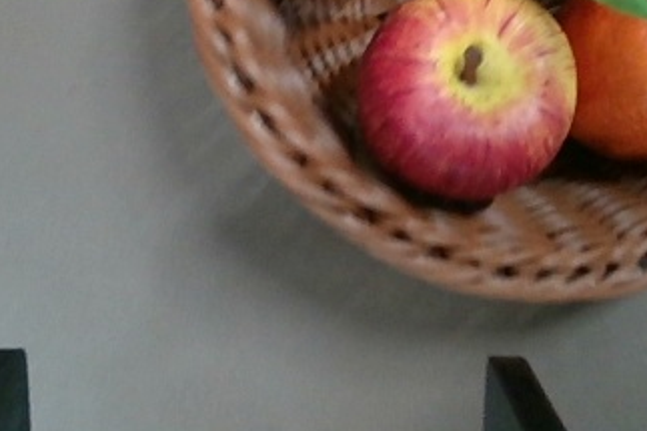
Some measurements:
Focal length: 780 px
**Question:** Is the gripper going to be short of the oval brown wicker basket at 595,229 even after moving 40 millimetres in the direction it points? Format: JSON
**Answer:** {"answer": true}

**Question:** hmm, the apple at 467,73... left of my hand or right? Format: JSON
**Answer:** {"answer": "right"}

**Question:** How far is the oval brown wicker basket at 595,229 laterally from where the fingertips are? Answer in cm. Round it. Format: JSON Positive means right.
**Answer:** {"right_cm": 11}

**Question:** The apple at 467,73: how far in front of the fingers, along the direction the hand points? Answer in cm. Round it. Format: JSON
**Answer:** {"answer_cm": 8}

